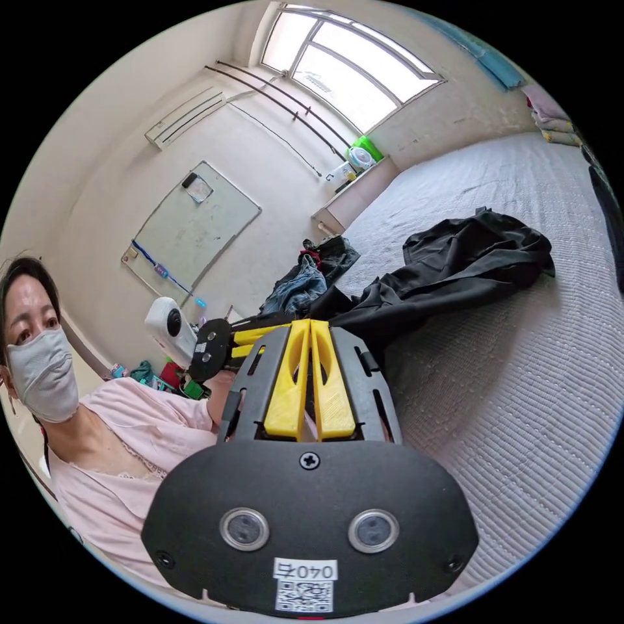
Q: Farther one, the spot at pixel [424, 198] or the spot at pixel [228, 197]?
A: spot at pixel [228, 197]
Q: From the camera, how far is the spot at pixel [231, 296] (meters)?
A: 1.88
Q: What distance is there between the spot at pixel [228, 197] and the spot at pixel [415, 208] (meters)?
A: 1.82
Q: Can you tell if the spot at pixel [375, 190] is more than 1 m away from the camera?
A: Yes
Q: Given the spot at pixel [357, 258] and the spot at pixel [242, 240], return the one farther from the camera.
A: spot at pixel [242, 240]
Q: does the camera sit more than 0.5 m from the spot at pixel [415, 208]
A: Yes
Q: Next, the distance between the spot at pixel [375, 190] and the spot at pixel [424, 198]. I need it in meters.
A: 1.21
